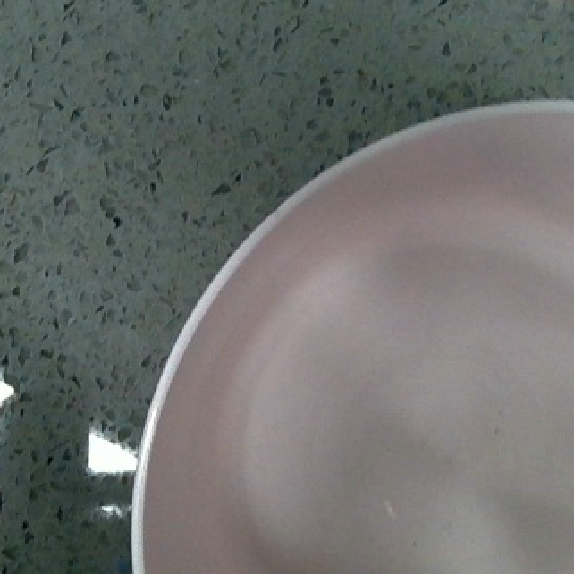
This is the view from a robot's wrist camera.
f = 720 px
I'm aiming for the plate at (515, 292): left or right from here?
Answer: right
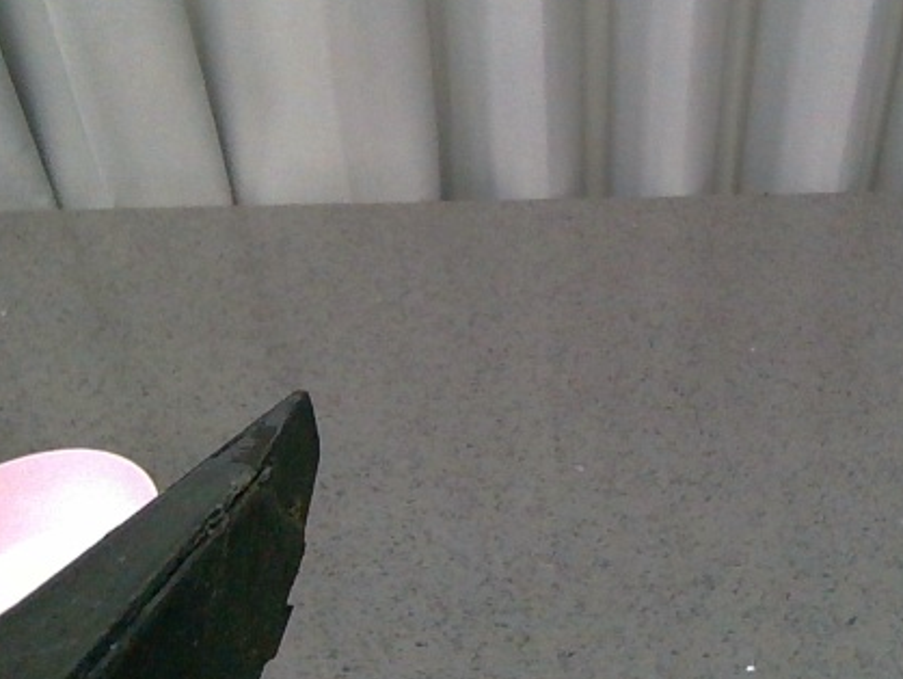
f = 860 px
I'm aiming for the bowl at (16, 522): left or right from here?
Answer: left
